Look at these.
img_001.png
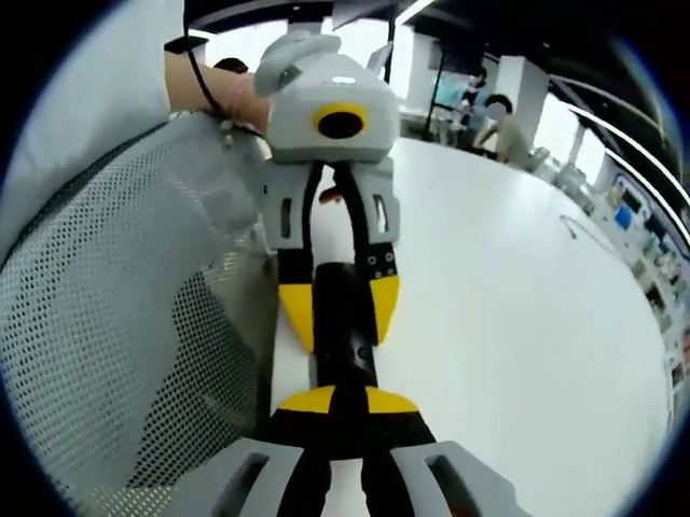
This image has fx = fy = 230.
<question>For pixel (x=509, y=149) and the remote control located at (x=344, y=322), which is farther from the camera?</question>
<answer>Pixel (x=509, y=149).</answer>
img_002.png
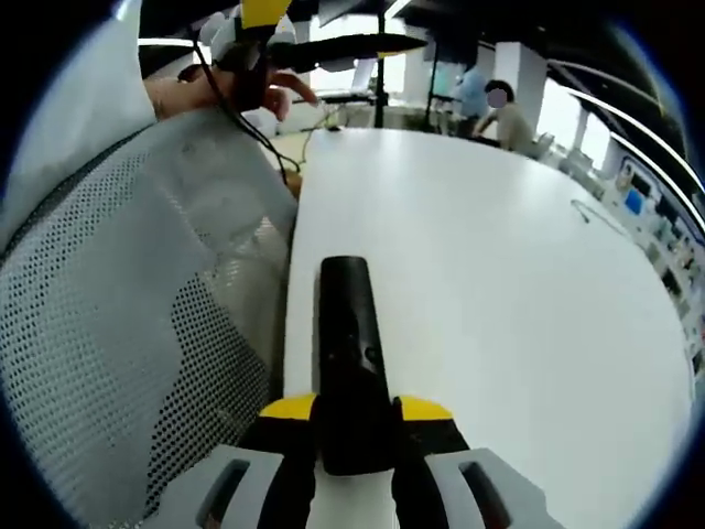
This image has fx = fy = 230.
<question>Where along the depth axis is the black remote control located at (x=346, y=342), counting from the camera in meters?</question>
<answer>0.124 meters.</answer>
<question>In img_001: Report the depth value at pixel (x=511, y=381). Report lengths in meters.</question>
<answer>0.139 meters.</answer>
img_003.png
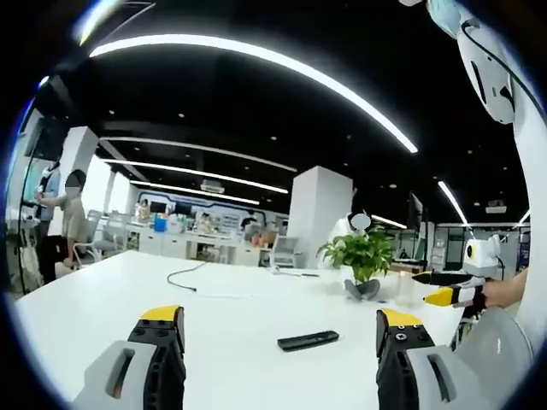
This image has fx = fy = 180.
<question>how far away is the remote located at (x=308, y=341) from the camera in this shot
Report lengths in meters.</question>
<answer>0.330 meters.</answer>
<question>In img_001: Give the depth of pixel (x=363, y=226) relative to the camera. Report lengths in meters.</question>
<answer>0.145 meters.</answer>
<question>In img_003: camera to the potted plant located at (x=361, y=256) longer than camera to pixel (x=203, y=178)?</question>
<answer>No.</answer>
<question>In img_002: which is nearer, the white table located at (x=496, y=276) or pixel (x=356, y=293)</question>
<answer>Pixel (x=356, y=293).</answer>
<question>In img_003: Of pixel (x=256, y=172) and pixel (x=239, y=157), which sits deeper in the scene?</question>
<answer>Pixel (x=256, y=172).</answer>
